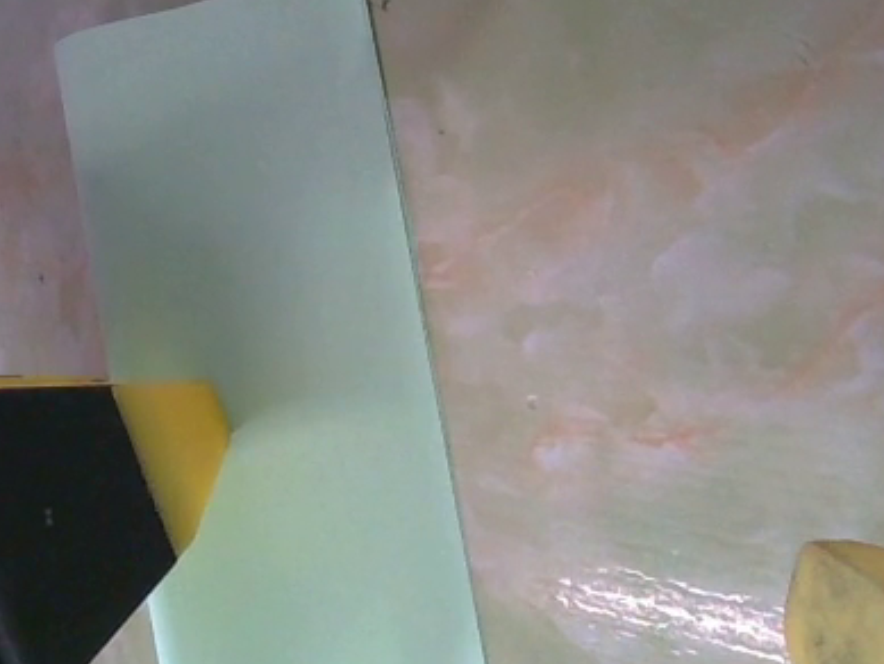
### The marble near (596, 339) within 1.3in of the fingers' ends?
No

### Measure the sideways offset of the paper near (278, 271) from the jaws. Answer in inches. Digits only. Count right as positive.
-0.7

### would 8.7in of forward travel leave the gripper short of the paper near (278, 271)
No

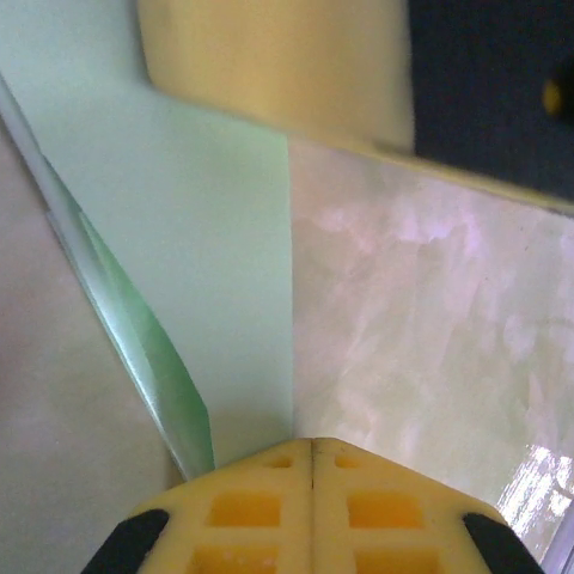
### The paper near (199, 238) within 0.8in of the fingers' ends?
No

